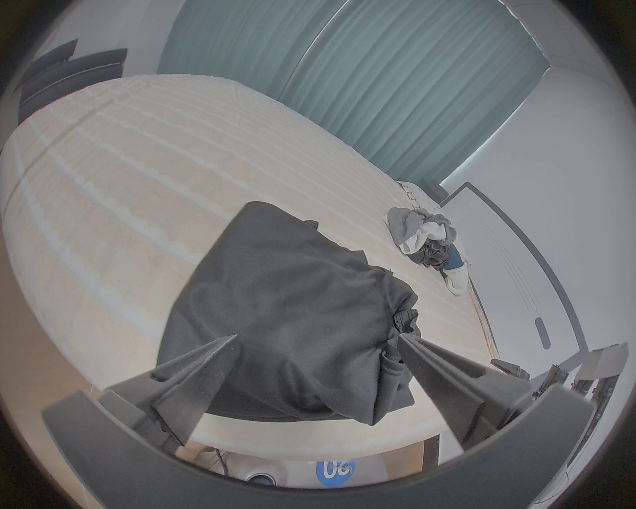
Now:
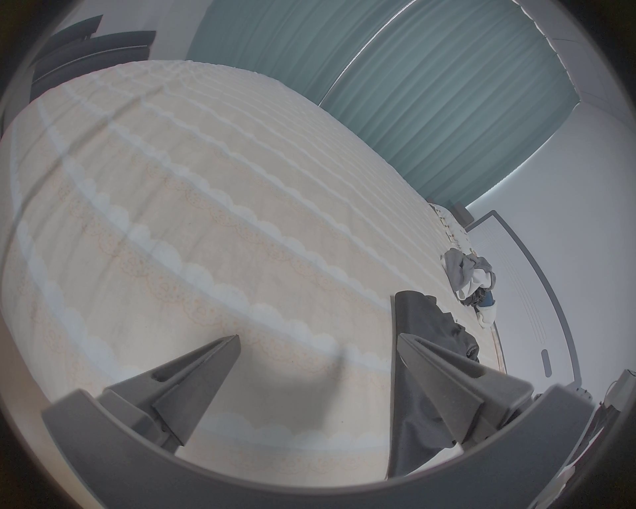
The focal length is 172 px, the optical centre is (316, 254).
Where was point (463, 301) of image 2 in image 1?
[412, 257]
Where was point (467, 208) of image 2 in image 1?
[441, 184]
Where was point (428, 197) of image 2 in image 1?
[399, 177]
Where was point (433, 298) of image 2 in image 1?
[312, 221]
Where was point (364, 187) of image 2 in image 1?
[275, 146]
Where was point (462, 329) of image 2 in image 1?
[388, 272]
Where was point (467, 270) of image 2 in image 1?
[411, 222]
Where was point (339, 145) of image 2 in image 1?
[268, 121]
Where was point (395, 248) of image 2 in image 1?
[284, 185]
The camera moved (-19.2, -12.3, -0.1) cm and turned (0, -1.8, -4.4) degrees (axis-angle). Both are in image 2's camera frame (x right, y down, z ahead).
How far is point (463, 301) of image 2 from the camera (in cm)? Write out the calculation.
Same point in image 1: (412, 257)
Lens distortion: too large to triangulate
Depth ≈ 44.8 cm
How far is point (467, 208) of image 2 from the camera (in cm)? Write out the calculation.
Same point in image 1: (441, 184)
Lens distortion: too large to triangulate
Depth ≈ 136.9 cm
